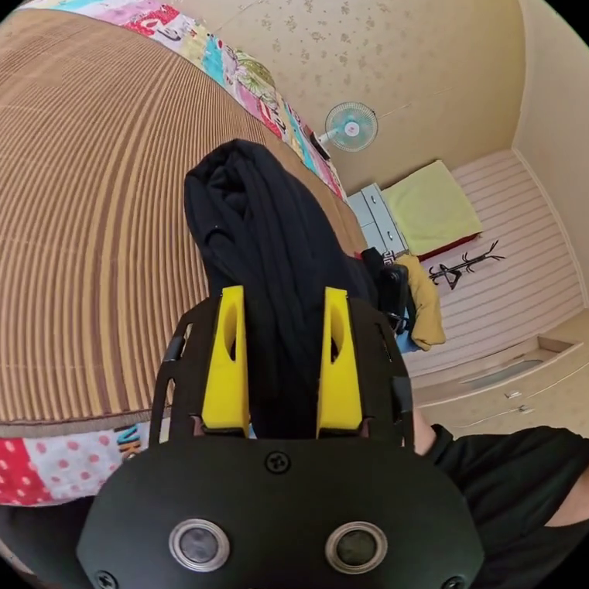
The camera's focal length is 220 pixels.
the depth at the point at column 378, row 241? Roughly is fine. Around 2.3 m.
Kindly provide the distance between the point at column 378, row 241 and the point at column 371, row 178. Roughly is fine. About 0.7 m apart.
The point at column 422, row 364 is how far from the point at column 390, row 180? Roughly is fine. Close to 2.3 m.
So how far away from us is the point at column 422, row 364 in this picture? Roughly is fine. The point at column 422, row 364 sits about 2.5 m away.
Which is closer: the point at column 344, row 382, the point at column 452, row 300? Pretty sure it's the point at column 344, row 382.
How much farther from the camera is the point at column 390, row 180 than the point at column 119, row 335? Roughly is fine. Close to 2.1 m.
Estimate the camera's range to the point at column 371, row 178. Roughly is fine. It's roughly 2.2 m from the lens.
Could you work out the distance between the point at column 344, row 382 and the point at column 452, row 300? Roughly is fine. That's roughly 2.9 m.
